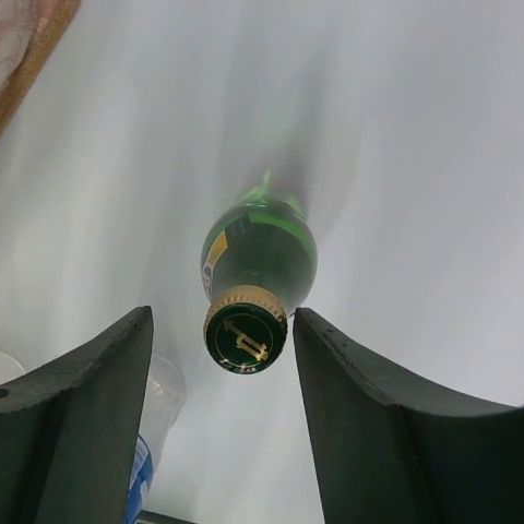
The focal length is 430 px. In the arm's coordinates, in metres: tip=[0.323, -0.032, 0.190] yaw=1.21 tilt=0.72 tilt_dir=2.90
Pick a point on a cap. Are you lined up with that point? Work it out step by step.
Cap: at (246, 326)
Spot straight below the gripper: (221, 312)
Error right in the picture ≈ 0.010 m
Error up in the picture ≈ -0.001 m
Picture right, in the arm's axes = (cos(yaw), sin(yaw)) = (cos(1.21), sin(1.21)) = (0.353, 0.936)
Picture up, in the arm's axes = (-sin(yaw), cos(yaw)) = (-0.936, 0.353)
Move = error right × picture right + error up × picture up = 0.010 × (0.353, 0.936) + (-0.001) × (-0.936, 0.353) = (0.004, 0.009) m
Target = tip + move = (0.323, -0.032) + (0.004, 0.009) = (0.327, -0.023) m
Distance to move = √(0.004² + 0.009²) = 0.010 m
Lined up (within 0.02 m)? 0.010 < 0.02, so yes
